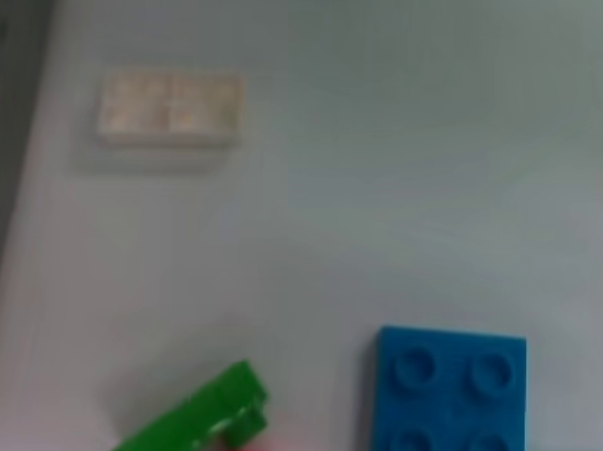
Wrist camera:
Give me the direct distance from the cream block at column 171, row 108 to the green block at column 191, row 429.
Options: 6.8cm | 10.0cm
6.8cm
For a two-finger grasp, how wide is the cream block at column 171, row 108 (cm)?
1.9cm
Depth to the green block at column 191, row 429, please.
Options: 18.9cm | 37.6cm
18.9cm
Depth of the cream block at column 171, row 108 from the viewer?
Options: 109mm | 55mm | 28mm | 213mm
213mm
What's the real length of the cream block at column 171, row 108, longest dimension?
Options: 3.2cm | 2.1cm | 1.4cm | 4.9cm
3.2cm
